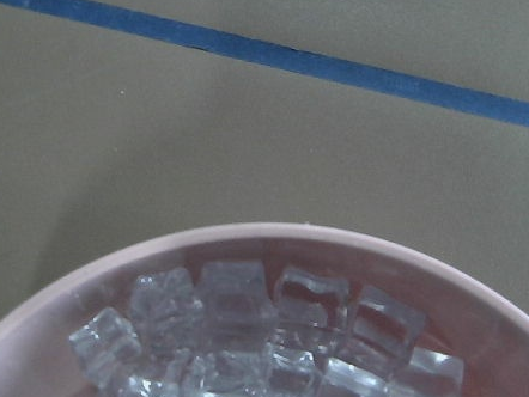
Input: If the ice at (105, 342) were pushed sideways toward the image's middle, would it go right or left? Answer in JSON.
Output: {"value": "right"}
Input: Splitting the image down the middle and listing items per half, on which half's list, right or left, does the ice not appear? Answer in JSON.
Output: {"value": "right"}
